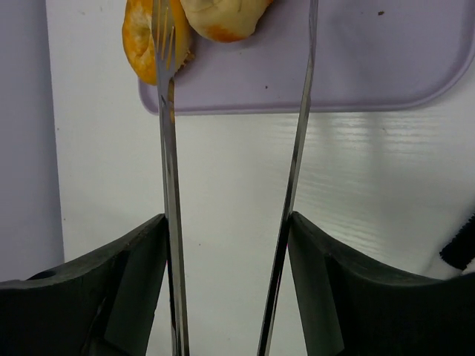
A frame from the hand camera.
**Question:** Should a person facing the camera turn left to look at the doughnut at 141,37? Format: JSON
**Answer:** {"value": "no"}

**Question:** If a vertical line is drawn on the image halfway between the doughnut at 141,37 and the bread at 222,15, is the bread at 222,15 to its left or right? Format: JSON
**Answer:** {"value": "right"}

